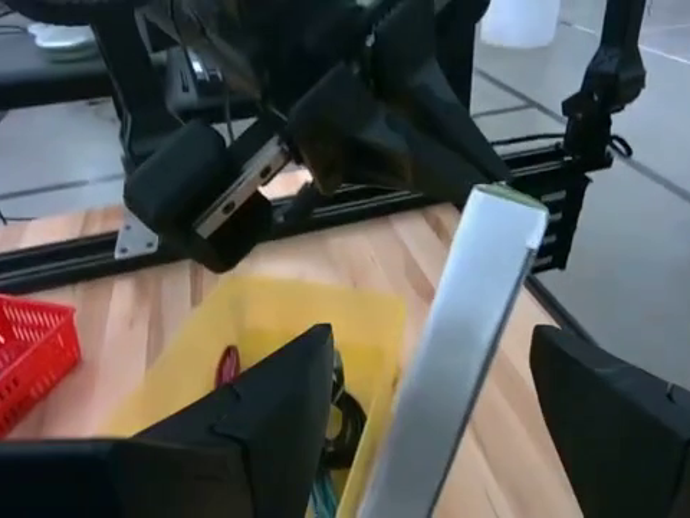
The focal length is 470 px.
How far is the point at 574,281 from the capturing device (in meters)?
1.818

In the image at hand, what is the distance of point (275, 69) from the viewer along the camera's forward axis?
0.571ft

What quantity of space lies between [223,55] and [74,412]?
387 mm

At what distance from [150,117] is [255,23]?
377mm

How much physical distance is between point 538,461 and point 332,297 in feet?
0.750

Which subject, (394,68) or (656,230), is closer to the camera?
(394,68)

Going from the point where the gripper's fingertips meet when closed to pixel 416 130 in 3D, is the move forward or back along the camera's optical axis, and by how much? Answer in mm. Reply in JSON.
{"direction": "forward", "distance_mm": 65}

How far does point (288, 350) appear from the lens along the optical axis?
0.091 meters

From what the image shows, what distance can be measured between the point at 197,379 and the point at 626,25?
0.669m

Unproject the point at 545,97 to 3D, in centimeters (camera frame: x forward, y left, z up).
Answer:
(308.1, -138.2, 111.6)

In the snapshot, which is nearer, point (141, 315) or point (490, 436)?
point (490, 436)

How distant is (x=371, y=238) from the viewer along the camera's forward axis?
615 millimetres

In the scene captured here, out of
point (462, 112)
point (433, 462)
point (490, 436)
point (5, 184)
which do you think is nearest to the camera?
point (433, 462)

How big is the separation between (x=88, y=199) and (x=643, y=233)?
2702 mm

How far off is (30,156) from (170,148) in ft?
10.731

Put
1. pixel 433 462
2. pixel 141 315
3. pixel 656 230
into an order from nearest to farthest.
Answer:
pixel 433 462, pixel 141 315, pixel 656 230

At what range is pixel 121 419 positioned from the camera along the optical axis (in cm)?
35.8

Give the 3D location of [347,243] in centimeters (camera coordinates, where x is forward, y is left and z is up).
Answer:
(60.8, -0.4, 1.9)

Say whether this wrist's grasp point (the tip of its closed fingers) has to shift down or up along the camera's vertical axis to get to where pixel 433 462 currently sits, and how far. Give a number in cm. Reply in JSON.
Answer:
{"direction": "down", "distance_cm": 2.7}

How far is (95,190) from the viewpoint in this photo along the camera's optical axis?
252.5 cm

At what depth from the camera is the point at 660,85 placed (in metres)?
3.428

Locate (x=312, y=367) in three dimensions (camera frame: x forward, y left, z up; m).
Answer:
(0.086, 0.006, -0.020)

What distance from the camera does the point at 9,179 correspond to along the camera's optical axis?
8.743 feet

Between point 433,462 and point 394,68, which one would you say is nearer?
point 433,462

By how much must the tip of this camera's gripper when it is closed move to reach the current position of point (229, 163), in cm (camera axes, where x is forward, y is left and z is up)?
(6.8, 6.3, 5.5)

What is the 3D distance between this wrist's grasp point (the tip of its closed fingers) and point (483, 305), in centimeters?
1.5

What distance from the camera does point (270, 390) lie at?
0.239 ft
